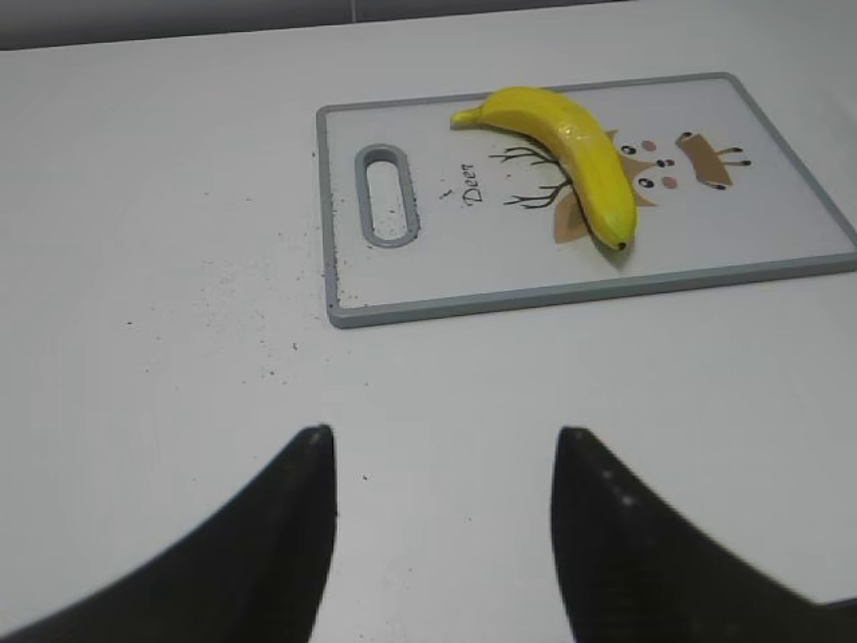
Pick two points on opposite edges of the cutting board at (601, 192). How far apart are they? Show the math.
Physical span ≈ 35.1 cm
Endpoints: (323, 218), (809, 174)
Span in the image = √((809 - 323)² + (218 - 174)²) = 488 px
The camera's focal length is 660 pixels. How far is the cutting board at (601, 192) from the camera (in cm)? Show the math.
Depth = focal length × physical span / span in the image = 660 × 35.1 / 488 = 47.5 cm
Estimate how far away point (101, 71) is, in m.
0.608
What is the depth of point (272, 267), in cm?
44.9
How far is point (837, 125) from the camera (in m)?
0.517
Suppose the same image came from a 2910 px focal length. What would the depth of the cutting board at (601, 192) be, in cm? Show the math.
Depth = focal length × physical span / span in the image = 2910 × 35.1 / 488 = 209.3 cm
